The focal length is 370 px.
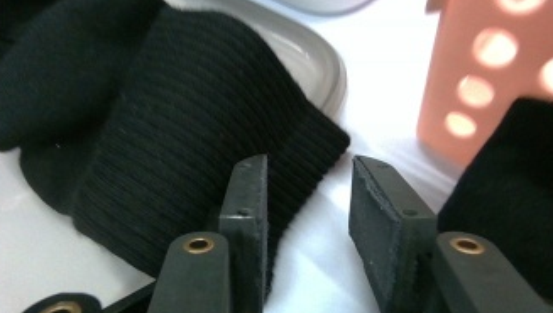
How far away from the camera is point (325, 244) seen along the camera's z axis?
118 millimetres

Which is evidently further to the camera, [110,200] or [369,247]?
[110,200]

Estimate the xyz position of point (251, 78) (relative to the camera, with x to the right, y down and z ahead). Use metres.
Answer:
(-0.008, -0.025, 0.118)

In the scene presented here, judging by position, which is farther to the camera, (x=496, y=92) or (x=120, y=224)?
(x=120, y=224)

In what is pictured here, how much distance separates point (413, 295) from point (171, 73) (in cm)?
9.2

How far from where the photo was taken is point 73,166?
0.13 meters

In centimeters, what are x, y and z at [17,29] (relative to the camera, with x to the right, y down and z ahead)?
(-12.7, -6.2, 18.0)

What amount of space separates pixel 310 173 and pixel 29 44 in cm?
10.5

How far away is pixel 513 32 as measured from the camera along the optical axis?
76 millimetres

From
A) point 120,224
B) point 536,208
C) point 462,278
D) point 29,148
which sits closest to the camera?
point 462,278

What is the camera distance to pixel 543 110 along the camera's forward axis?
81 mm

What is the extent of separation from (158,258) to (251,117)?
51 mm

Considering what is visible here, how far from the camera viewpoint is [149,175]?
11.2cm

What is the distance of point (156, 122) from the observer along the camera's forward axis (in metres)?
0.11

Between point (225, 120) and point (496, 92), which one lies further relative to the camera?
point (225, 120)

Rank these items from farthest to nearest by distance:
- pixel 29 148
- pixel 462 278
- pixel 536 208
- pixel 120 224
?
pixel 29 148 → pixel 120 224 → pixel 536 208 → pixel 462 278

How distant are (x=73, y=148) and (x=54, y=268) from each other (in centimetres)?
4.3

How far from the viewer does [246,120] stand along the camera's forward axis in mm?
118

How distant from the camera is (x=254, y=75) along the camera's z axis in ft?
0.39

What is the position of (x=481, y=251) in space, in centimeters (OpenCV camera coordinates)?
(3.6, 1.7, 6.4)

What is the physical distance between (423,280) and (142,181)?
3.24 inches

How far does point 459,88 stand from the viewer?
98 mm

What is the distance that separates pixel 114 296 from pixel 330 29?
0.14 meters
